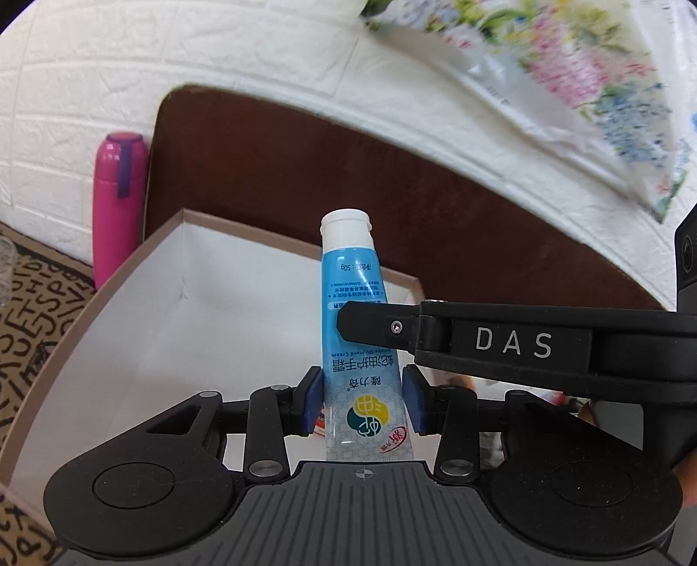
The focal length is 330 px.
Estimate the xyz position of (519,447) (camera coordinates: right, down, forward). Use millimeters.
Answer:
(37, 36, 64)

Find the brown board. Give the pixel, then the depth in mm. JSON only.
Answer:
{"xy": [349, 174], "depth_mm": 293}

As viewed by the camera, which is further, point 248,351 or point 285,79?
point 248,351

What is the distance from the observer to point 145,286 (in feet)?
0.810

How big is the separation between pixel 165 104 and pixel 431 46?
257 mm

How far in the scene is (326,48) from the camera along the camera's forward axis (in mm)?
237

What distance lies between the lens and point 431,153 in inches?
11.76

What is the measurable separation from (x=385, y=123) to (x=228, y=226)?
18.3 centimetres

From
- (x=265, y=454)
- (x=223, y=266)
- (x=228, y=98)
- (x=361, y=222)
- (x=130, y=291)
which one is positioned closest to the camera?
(x=265, y=454)

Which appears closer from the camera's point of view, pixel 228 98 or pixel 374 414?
pixel 374 414

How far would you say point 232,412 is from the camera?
0.090m

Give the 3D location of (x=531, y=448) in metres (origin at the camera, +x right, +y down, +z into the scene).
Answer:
(0.039, 0.035, 0.062)

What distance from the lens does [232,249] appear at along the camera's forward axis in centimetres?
31.2

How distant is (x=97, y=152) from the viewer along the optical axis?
8.75 inches

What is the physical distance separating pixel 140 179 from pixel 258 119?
136mm

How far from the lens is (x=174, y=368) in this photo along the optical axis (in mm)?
274

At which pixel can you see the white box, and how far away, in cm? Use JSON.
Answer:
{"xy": [144, 314], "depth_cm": 25.6}

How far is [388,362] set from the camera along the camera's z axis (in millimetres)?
136

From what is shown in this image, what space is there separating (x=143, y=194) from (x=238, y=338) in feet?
0.633
